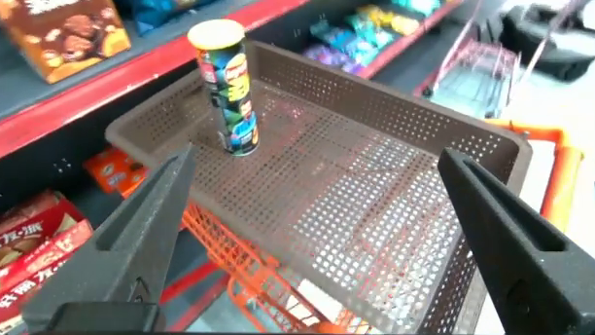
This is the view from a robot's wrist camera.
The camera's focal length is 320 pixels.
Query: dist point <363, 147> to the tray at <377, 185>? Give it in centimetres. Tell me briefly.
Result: It comes to 8.7 cm.
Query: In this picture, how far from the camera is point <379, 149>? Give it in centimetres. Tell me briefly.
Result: I'd estimate 55.8 cm.
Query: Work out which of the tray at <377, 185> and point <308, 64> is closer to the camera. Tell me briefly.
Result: The tray at <377, 185> is nearer the lens.
